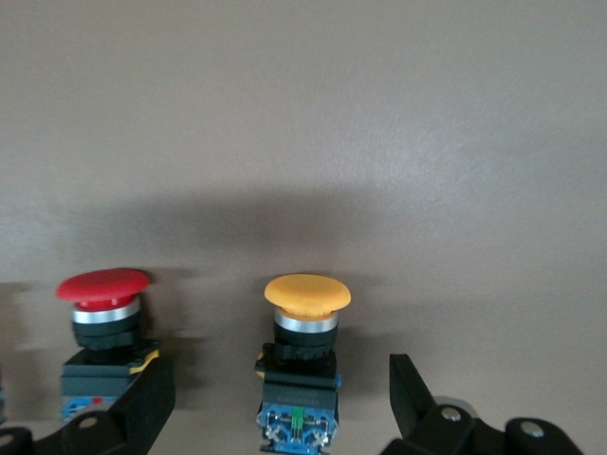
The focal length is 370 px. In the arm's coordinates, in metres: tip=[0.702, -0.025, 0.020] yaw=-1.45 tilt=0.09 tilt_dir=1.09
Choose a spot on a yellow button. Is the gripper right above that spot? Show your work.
Yellow button: pixel (305, 353)
Spot straight below the gripper: (282, 359)
Offset right in the picture: about 0.010 m
Offset up in the picture: about 0.003 m
Picture right, in the arm's axes = (cos(yaw), sin(yaw)) = (cos(-1.45), sin(-1.45)) = (0.121, -0.993)
Picture up, in the arm's axes = (-sin(yaw), cos(yaw)) = (0.993, 0.121)
Move = offset right * picture right + offset up * picture up = 0.010 * (0.121, -0.993) + 0.003 * (0.993, 0.121) = (0.004, -0.010) m
New position = tip + move = (0.702, -0.025) + (0.004, -0.010) = (0.706, -0.035) m
Length of the move = sqrt(0.004^2 + (-0.010)^2) = 0.011 m
Lined up (within 0.02 m)? 0.011 < 0.02, so yes
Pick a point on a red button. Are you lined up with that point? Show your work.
Red button: pixel (103, 333)
Spot straight below the gripper: (282, 359)
Offset right in the picture: about -0.083 m
Offset up in the picture: about 0.012 m
Picture right, in the arm's axes = (cos(yaw), sin(yaw)) = (cos(-1.45), sin(-1.45)) = (0.121, -0.993)
Picture up, in the arm's axes = (-sin(yaw), cos(yaw)) = (0.993, 0.121)
Move = offset right * picture right + offset up * picture up = -0.083 * (0.121, -0.993) + 0.012 * (0.993, 0.121) = (0.002, 0.084) m
New position = tip + move = (0.702, -0.025) + (0.002, 0.084) = (0.704, 0.059) m
Length of the move = sqrt(0.002^2 + 0.084^2) = 0.084 m
Lined up (within 0.02 m)? 0.084 >= 0.02, so no
